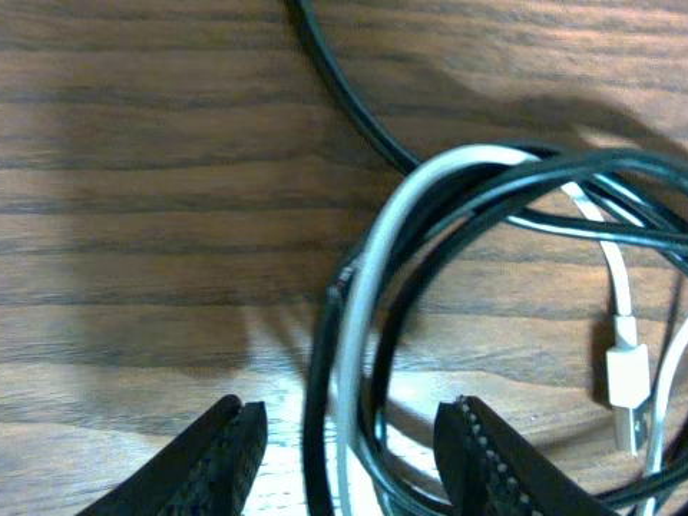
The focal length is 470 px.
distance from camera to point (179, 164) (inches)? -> 3.9 inches
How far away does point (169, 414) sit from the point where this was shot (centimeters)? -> 10.8 centimeters
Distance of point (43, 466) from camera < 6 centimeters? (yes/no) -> No
